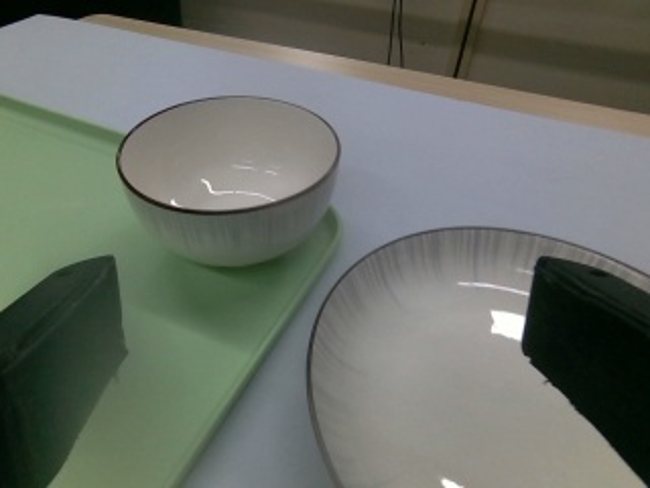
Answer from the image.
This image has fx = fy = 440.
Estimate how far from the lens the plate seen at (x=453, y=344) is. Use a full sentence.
The z-distance from the camera to the plate seen at (x=453, y=344) is 22.0 cm.
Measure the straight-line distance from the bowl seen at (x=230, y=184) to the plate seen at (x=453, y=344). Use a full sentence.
From the bowl seen at (x=230, y=184) to the plate seen at (x=453, y=344) it is 16.5 cm.
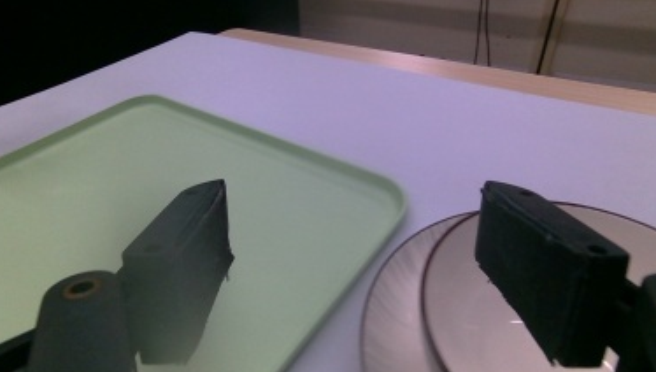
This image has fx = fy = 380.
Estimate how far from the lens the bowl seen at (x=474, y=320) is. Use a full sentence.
The z-distance from the camera to the bowl seen at (x=474, y=320) is 20.1 cm.
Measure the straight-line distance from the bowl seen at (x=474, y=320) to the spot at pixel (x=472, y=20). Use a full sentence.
From the bowl seen at (x=474, y=320) to the spot at pixel (x=472, y=20) it is 149.2 cm.
